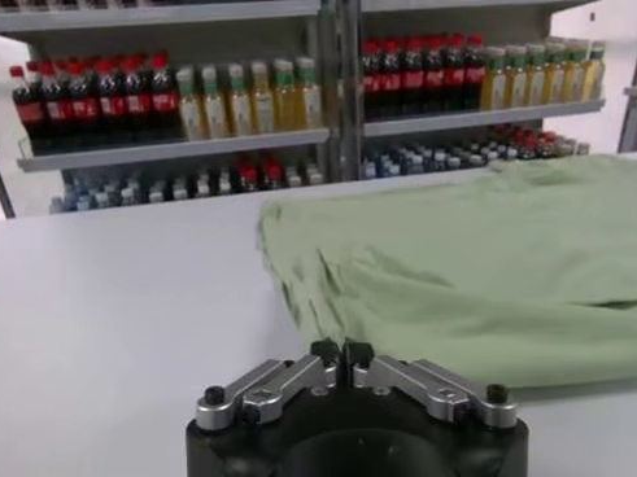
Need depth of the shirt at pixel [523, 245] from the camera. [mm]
About 369 mm.
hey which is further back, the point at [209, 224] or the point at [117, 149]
The point at [117, 149] sits farther back.
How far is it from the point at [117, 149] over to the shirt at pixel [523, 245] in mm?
Roughly 1165 mm.
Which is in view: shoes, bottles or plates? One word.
Bottles
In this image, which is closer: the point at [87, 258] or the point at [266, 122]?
The point at [87, 258], it seems.
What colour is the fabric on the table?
Light green
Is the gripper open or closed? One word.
Closed
